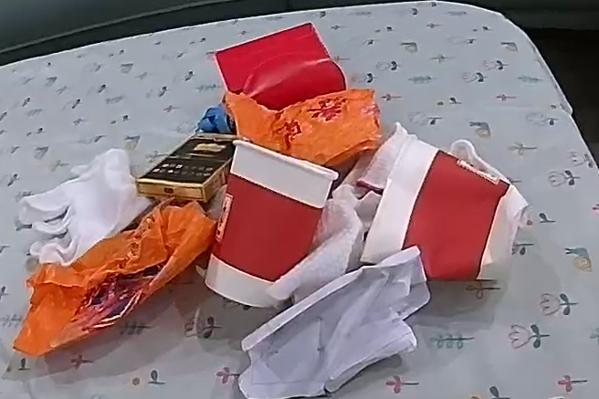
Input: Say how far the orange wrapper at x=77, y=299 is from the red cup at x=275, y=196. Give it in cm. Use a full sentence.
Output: Taking depth into account, the orange wrapper at x=77, y=299 and the red cup at x=275, y=196 are 15.5 centimetres apart.
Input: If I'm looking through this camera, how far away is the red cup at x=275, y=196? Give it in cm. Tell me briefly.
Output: The depth of the red cup at x=275, y=196 is 29.9 centimetres.
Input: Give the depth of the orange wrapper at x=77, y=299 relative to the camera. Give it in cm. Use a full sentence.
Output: In camera coordinates, the orange wrapper at x=77, y=299 has a depth of 35.0 centimetres.
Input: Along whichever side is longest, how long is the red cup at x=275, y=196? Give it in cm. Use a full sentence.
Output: Along its longest axis, the red cup at x=275, y=196 measures 8.5 centimetres.
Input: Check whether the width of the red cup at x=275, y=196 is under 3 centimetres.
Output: no
